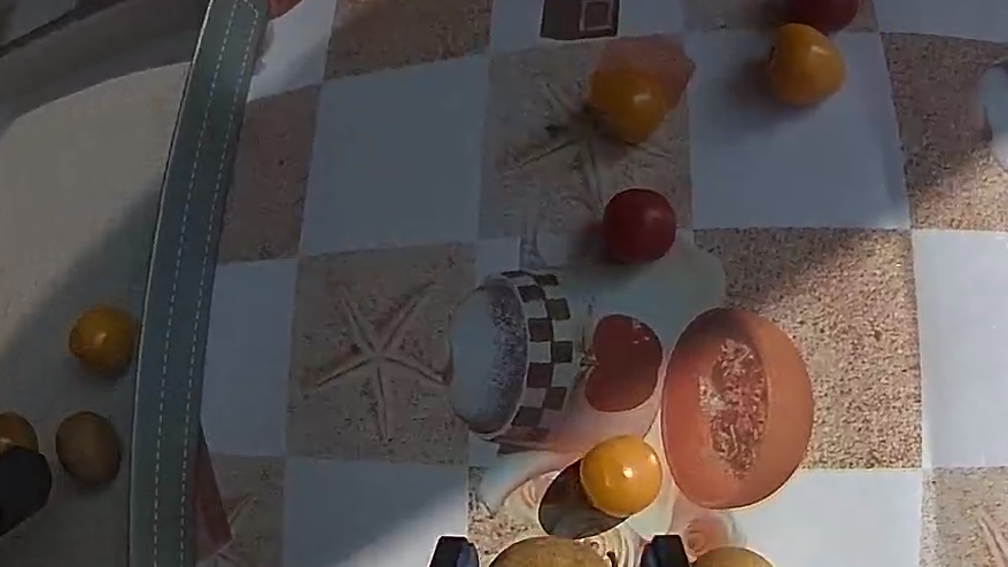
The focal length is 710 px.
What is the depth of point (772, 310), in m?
0.186
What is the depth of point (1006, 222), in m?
0.171
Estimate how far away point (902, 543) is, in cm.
17.1
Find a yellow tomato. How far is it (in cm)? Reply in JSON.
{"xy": [620, 471], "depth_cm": 17.5}
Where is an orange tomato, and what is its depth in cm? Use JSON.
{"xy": [805, 72], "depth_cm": 17.3}
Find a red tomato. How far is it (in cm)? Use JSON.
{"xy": [640, 222], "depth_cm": 18.1}
